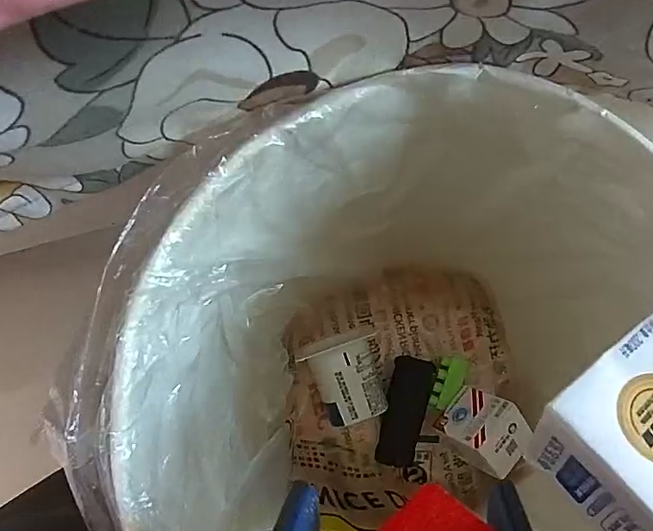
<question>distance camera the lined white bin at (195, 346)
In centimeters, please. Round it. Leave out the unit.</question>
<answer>20</answer>
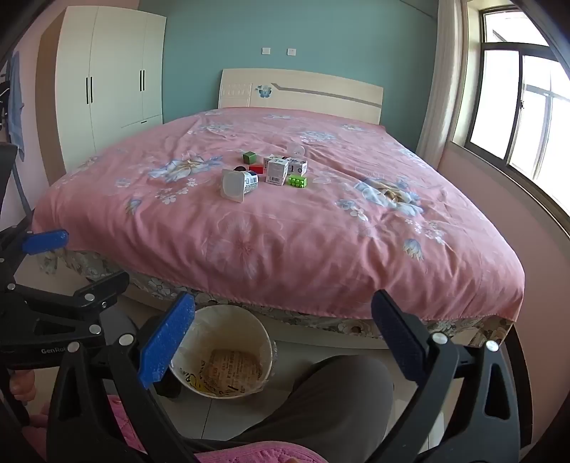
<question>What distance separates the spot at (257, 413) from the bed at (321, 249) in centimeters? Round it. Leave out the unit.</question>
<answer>59</answer>
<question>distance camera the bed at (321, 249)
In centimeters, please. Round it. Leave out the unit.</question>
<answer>39</answer>
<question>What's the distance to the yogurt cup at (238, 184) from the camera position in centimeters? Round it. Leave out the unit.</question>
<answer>43</answer>
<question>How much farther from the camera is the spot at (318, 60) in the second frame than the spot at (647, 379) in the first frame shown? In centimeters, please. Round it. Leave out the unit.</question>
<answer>167</answer>
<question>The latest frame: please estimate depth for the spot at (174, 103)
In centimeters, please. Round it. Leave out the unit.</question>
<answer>224</answer>
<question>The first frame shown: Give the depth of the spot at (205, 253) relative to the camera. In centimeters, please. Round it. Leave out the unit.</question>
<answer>18</answer>
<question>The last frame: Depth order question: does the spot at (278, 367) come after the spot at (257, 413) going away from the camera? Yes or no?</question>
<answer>yes</answer>
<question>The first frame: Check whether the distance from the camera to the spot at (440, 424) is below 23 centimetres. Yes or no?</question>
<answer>no</answer>
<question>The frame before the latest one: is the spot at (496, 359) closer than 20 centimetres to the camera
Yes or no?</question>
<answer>no</answer>
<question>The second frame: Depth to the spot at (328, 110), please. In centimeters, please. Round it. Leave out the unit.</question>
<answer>206</answer>
